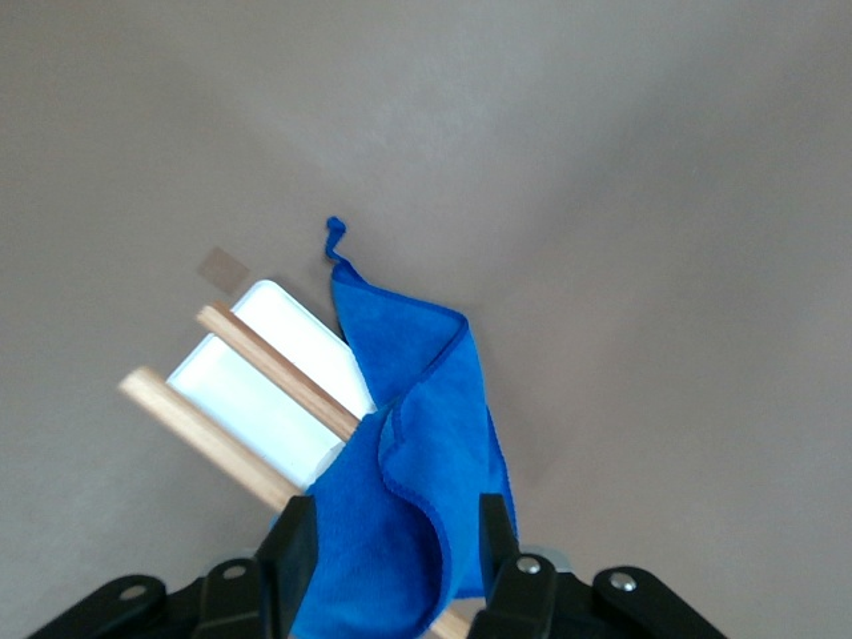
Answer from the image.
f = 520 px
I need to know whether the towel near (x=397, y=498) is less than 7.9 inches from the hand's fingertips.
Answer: yes
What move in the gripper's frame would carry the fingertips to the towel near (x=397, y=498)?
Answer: 0.3 inches to the left, then 1.3 inches down, then 3.7 inches forward
